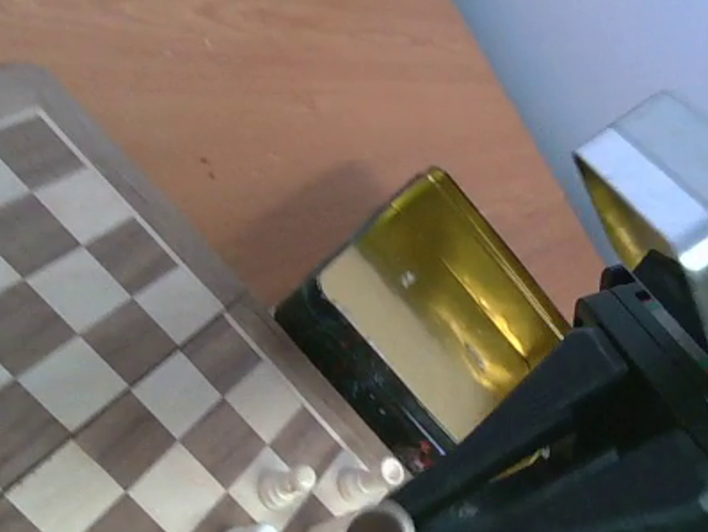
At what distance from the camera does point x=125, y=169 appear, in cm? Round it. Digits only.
34
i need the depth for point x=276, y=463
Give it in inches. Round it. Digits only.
12
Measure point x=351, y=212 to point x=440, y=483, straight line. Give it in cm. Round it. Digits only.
32
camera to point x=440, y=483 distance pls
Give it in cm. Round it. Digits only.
16
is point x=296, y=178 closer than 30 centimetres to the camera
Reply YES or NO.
NO
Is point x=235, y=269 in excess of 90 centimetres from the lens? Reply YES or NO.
NO
